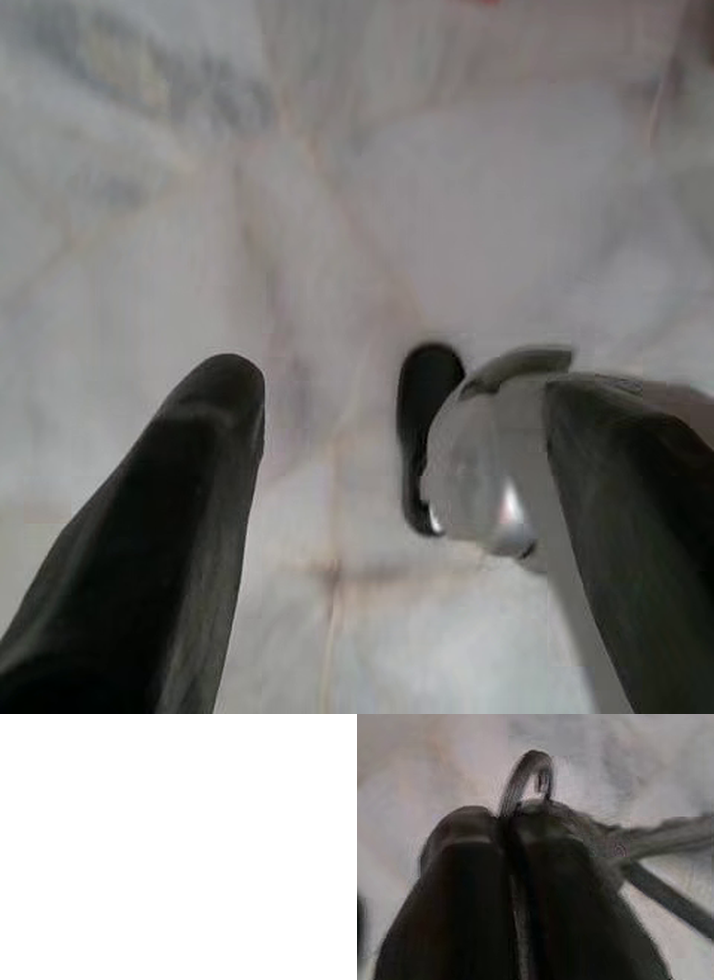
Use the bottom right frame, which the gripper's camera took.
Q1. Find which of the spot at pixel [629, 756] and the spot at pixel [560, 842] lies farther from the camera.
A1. the spot at pixel [629, 756]

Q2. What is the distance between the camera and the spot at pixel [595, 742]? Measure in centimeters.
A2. roughly 70 centimeters

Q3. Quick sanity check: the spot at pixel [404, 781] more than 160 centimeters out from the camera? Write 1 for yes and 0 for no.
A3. 0

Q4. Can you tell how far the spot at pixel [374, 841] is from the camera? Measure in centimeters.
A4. roughly 63 centimeters

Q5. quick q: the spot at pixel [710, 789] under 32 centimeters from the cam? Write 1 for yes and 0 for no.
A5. 0

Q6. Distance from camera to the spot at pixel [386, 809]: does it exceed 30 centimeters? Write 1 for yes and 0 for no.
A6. 1

